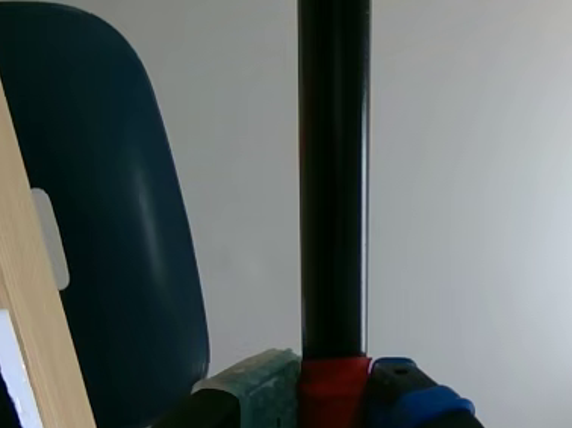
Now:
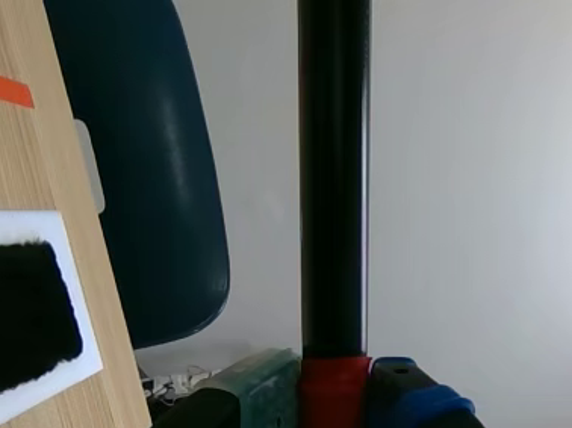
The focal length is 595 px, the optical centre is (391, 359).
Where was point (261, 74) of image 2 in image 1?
[235, 132]
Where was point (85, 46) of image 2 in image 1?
[46, 111]
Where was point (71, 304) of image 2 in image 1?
[21, 424]
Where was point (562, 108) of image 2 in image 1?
[542, 157]
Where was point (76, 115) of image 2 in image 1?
[34, 184]
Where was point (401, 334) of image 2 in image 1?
hidden
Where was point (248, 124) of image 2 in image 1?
[223, 183]
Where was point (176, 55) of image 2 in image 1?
[146, 118]
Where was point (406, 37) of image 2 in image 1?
[383, 92]
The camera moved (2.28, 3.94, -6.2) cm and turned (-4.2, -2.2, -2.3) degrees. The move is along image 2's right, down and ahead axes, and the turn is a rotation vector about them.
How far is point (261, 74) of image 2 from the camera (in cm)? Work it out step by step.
Match in image 1: (235, 132)
Lens distortion: small
Corrected for the turn = (235, 132) rotated by (4.2, 2.2, 2.3) degrees = (265, 77)
Parallax in x = 265 - 261 = 4 px, too small to triangulate
Depth by eye ≈ 125.9 cm
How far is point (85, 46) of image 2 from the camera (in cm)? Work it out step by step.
Match in image 1: (46, 111)
Lens distortion: too large to triangulate
Depth by eye ≈ 63.5 cm
